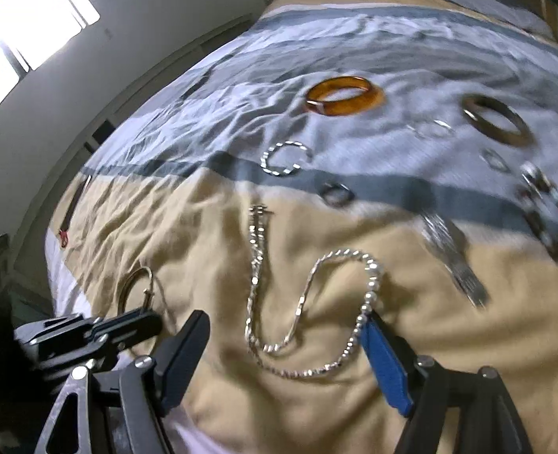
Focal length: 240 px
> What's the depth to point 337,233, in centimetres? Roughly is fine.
Estimated at 14 cm.
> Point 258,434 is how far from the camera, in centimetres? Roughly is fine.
Roughly 8 cm from the viewpoint.
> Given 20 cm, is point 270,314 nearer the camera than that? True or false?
True
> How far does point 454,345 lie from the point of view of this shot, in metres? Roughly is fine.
0.08 m from the camera.
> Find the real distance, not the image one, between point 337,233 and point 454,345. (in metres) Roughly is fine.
Somewhere around 0.09 m.
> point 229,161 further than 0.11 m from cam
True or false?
True
